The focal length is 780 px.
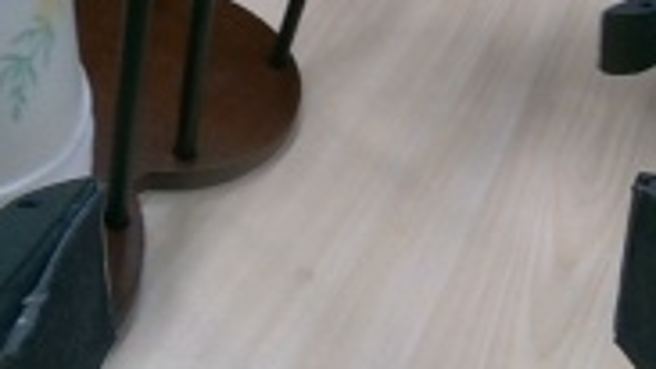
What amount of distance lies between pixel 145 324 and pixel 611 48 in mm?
160

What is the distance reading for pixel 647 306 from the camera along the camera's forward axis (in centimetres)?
9.5

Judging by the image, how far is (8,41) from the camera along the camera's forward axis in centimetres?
14.6

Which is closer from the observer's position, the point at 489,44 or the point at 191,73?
the point at 191,73

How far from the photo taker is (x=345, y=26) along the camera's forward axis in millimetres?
353

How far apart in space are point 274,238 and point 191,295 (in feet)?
0.122

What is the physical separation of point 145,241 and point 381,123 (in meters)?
0.113

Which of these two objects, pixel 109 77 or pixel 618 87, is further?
pixel 618 87

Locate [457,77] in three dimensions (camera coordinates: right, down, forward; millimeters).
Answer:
(57, -48, 349)

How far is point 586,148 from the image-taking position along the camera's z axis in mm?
338

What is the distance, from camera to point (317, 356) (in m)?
0.237

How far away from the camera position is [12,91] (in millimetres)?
153

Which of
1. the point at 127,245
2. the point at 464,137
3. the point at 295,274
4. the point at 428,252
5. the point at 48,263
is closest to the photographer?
the point at 48,263

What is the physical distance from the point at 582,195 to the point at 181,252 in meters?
0.165

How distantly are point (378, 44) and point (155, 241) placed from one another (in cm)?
15.2

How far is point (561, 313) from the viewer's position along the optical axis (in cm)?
27.3

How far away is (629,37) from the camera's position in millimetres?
227

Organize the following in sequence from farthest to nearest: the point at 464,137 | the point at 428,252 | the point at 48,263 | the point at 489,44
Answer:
the point at 489,44 > the point at 464,137 > the point at 428,252 > the point at 48,263

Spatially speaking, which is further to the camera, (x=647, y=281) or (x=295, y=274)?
(x=295, y=274)

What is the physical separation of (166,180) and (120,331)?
2.24 inches

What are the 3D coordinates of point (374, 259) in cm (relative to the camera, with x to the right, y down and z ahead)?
(1.6, 2.6, 26.7)

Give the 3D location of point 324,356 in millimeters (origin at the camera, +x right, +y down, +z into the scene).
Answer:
(-1, 52, 237)

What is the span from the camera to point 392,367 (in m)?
0.241
